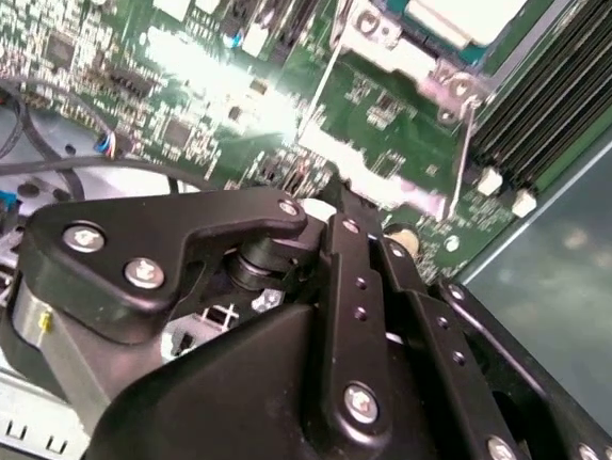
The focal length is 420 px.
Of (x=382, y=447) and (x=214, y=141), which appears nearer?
(x=382, y=447)

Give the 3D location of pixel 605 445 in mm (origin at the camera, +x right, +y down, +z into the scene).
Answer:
(63, 46, 87)

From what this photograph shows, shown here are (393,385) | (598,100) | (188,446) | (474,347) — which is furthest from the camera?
(598,100)

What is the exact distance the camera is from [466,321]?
0.374ft

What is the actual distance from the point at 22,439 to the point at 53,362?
0.18 m

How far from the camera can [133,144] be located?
0.21 metres

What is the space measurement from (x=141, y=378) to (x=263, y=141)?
0.499 feet

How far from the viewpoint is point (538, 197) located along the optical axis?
0.20 metres

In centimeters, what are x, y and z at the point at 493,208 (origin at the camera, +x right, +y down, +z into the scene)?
(9.4, -1.1, 21.0)

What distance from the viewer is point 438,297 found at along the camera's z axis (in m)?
0.12

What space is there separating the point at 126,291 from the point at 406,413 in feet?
0.18

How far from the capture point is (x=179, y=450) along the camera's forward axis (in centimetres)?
5.4

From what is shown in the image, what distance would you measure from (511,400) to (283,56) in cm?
13.8

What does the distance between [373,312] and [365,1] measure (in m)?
0.13

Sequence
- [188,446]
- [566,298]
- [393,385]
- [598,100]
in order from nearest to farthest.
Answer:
[188,446] → [393,385] → [598,100] → [566,298]

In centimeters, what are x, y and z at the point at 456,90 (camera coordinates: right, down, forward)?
(6.4, -5.9, 17.6)

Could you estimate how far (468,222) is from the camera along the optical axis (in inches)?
8.49

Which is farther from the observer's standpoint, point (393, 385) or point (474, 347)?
point (474, 347)

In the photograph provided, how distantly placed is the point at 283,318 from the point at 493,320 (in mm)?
67

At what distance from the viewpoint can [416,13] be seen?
0.16m

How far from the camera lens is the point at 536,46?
16.7cm

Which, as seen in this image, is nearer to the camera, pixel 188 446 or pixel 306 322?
pixel 188 446

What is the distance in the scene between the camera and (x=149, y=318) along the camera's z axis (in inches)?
2.79
